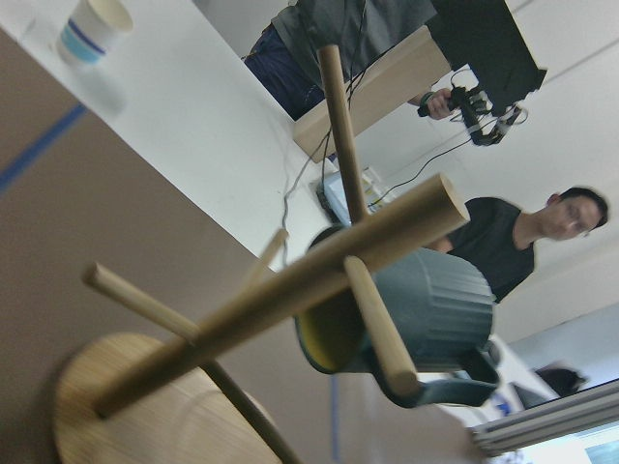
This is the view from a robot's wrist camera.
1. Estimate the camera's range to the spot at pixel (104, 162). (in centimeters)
I'd say 43.7 centimeters.
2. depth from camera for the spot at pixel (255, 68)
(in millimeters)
Close to 1325 millimeters.
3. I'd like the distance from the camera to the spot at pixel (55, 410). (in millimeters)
Depth: 295 millimeters.
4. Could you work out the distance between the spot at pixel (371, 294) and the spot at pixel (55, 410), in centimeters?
Best guess: 24.3 centimeters.
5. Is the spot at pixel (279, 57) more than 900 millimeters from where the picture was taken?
Yep
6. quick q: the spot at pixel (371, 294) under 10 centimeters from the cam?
Nope
